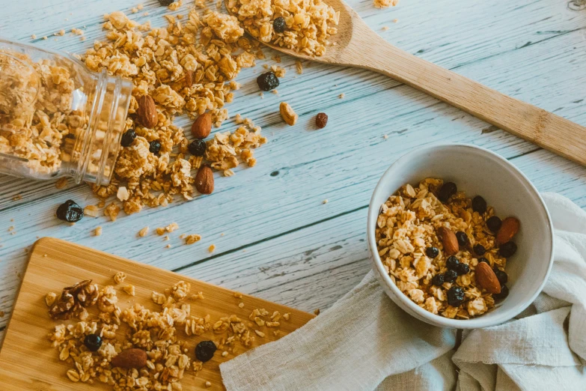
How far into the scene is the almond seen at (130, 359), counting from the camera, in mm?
About 521 mm from the camera.
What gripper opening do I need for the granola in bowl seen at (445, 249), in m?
Probably around 0.10 m.
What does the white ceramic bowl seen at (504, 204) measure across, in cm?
Around 12 cm, I'd say.
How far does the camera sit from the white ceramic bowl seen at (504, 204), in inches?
The depth is 21 in.
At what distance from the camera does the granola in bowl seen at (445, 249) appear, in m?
Its depth is about 0.51 m.
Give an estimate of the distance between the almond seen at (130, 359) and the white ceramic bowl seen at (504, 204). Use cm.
Approximately 26 cm.
